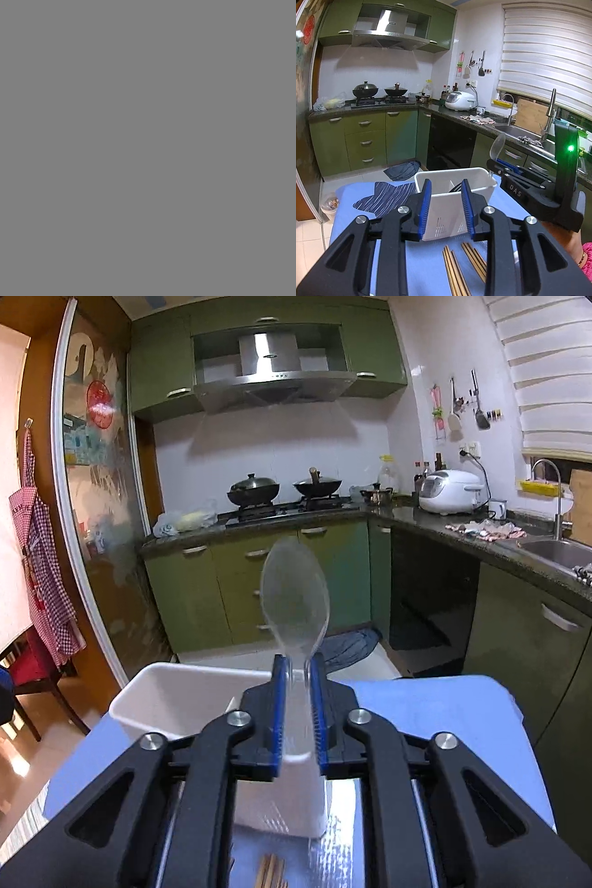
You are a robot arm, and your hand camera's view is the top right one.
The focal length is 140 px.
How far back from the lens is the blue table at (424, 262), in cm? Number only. 21.4
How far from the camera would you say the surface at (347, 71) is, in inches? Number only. 50.7
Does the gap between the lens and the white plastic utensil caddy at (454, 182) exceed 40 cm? no
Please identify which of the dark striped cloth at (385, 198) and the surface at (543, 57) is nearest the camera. dark striped cloth at (385, 198)
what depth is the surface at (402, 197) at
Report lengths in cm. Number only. 38.5
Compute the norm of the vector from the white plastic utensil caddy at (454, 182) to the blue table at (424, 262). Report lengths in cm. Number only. 18.5
